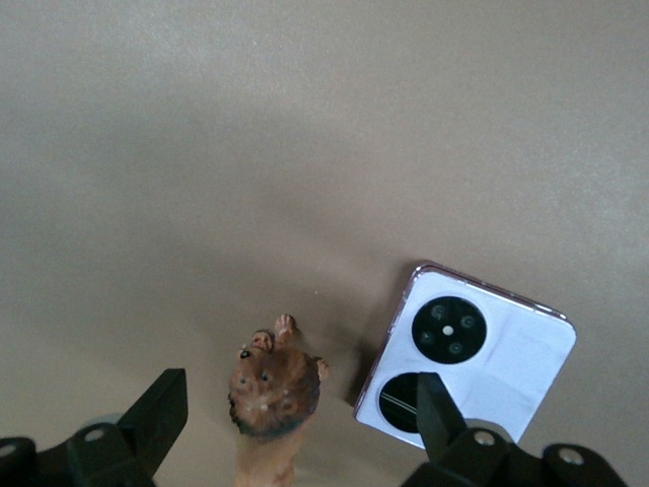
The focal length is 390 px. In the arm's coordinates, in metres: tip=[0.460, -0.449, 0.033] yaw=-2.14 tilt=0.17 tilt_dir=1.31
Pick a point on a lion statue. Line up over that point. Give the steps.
Lion statue: at (273, 390)
Spot straight below the gripper: (302, 396)
Gap right in the image ~ -0.002 m
Gap up in the image ~ 0.020 m
Image right, in the arm's axes = (cos(yaw), sin(yaw)) = (cos(-2.14), sin(-2.14)) = (-0.539, -0.842)
Image up, in the arm's axes = (-sin(yaw), cos(yaw)) = (0.842, -0.539)
Move = gap right * image right + gap up * image up = -0.002 * (-0.539, -0.842) + 0.020 * (0.842, -0.539) = (0.018, -0.009) m
New position = tip + move = (0.460, -0.449) + (0.018, -0.009) = (0.478, -0.458) m
Length of the move = sqrt(0.018**2 + (-0.009)**2) = 0.02012 m
Already lined up (within 0.02 m)? 0.02012 >= 0.02, so no
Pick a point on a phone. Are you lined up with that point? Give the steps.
Phone: at (465, 355)
Spot straight below the gripper: (302, 396)
Gap right in the image ~ 0.069 m
Gap up in the image ~ 0.013 m
Image right, in the arm's axes = (cos(yaw), sin(yaw)) = (cos(-2.14), sin(-2.14)) = (-0.539, -0.842)
Image up, in the arm's axes = (-sin(yaw), cos(yaw)) = (0.842, -0.539)
Move = gap right * image right + gap up * image up = 0.069 * (-0.539, -0.842) + 0.013 * (0.842, -0.539) = (-0.026, -0.065) m
New position = tip + move = (0.460, -0.449) + (-0.026, -0.065) = (0.434, -0.514) m
Length of the move = sqrt((-0.026)**2 + (-0.065)**2) = 0.070 m
Lined up (within 0.02 m)? 0.070 >= 0.02, so no
